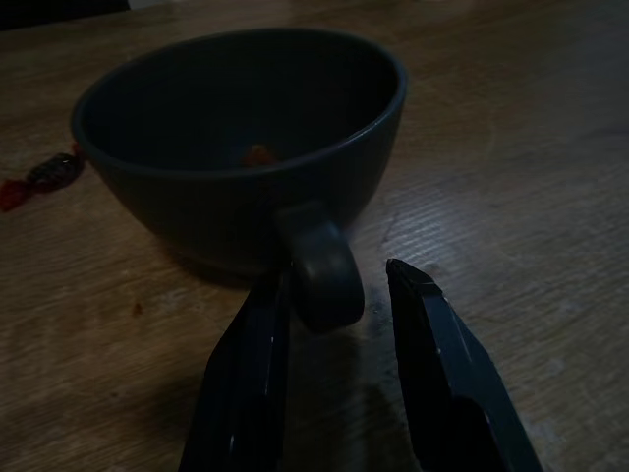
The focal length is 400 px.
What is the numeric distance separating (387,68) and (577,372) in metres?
0.111

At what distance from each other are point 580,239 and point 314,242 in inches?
4.75

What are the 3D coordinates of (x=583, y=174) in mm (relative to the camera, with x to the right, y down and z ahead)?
(123, -27, 186)

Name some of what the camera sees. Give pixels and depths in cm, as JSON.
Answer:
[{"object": "handle", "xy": [319, 270], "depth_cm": 9.1}, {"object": "dark cup", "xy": [236, 138], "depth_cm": 17.7}]

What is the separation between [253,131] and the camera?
0.588 ft

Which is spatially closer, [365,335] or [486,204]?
[365,335]

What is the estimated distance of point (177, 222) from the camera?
10.8cm

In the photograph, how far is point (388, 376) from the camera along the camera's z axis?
12.1 centimetres

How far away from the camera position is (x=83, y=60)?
35.0 cm

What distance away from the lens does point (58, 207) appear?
195mm

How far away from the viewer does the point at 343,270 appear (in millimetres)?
93

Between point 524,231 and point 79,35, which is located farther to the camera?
point 79,35

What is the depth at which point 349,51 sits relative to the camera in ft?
0.493

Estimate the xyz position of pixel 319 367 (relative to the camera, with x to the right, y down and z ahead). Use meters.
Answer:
(0.000, 0.042, 0.125)

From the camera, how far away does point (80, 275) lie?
0.160m

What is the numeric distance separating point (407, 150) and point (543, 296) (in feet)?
0.335

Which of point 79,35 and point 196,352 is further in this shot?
point 79,35

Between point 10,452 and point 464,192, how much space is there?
0.187 m
